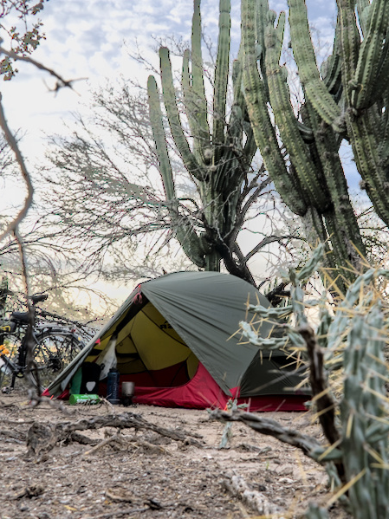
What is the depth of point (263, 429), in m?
1.542
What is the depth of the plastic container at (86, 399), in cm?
656.2
